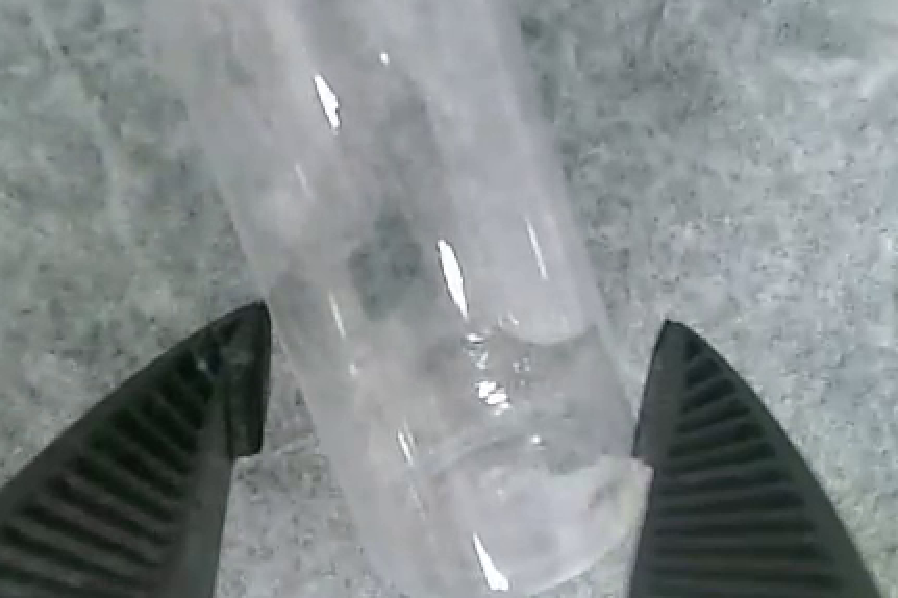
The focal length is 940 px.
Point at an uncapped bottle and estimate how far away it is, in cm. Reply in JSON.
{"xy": [376, 165], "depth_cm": 13.7}
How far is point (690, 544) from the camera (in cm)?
8.9
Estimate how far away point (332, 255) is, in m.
0.141
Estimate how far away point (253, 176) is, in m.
0.135
